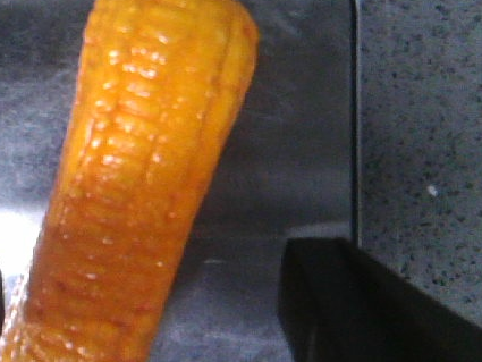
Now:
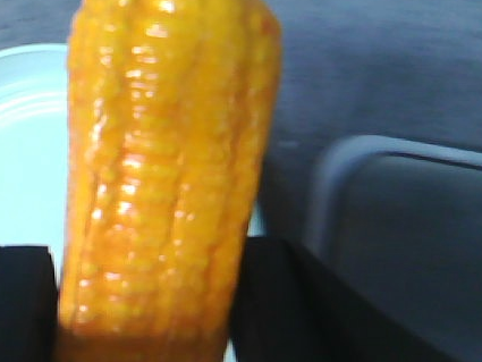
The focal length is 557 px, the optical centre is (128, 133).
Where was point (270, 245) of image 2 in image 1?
on the gripper
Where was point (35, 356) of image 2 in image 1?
on the gripper
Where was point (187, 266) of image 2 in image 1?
moved
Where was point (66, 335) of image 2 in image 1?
moved
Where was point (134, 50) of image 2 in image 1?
moved
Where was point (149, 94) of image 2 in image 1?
moved
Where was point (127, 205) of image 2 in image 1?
moved
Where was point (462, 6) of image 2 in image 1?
out of view
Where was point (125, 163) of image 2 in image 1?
moved
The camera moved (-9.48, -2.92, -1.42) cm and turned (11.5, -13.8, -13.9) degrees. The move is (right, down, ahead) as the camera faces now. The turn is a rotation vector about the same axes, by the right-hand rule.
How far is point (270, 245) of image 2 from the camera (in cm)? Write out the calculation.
In image 1: it moves with the camera, so can't triangulate
Depth by eye ≈ 10.7 cm
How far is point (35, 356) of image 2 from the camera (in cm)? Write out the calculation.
In image 1: it moves with the camera, so can't triangulate
Depth by eye ≈ 8.8 cm
